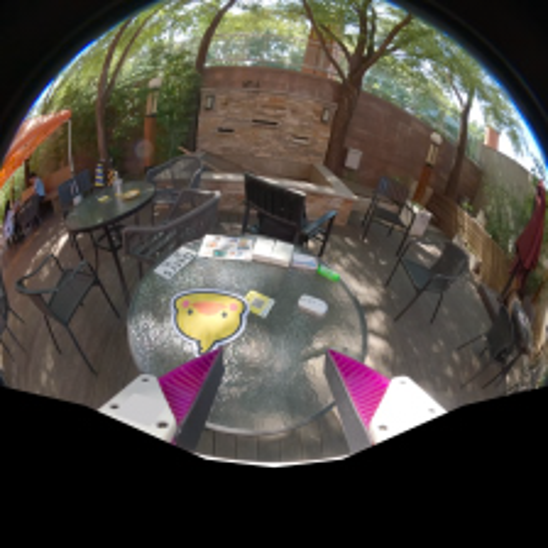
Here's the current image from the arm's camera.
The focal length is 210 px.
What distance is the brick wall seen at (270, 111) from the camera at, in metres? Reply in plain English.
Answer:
3.17 m from the camera.
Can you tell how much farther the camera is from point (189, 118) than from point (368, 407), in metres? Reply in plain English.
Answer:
Estimated 2.83 m.
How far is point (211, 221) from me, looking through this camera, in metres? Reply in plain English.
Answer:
The depth is 1.21 m.
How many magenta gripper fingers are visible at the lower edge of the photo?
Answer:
Two
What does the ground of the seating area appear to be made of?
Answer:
Wooden planks
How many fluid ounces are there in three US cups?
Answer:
Three US cups contain 24 US fluid ounces.
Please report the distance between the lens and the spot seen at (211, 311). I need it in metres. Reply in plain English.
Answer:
0.62 m.
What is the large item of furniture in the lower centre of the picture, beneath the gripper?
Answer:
A round patio table
